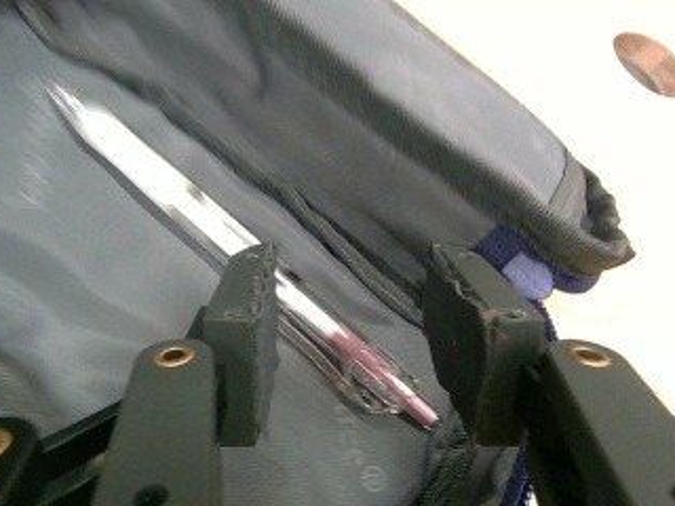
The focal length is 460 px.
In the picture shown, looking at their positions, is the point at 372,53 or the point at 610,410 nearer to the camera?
the point at 610,410

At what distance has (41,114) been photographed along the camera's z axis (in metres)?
0.134

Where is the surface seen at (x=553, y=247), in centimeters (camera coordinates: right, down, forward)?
(5.5, -0.1, 11.9)

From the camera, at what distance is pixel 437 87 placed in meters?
0.140

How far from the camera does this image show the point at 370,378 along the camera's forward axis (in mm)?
131

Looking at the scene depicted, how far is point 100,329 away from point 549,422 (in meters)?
0.103

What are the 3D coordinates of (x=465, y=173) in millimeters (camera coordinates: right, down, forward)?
(32, -20, 117)

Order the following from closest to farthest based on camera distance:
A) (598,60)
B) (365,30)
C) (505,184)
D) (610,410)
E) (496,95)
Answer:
1. (610,410)
2. (505,184)
3. (365,30)
4. (496,95)
5. (598,60)

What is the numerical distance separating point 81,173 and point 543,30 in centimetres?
23.2

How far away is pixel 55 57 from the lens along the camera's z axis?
0.470 feet

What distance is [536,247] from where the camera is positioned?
4.73 inches

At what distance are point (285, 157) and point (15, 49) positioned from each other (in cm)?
9.3

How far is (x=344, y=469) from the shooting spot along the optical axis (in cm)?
11.7

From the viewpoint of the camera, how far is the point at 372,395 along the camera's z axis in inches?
5.05

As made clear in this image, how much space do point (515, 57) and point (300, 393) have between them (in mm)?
193

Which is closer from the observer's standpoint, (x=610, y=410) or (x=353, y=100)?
(x=610, y=410)

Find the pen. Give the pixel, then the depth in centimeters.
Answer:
(176, 199), 13.7 centimeters

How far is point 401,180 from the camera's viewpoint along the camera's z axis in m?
0.127
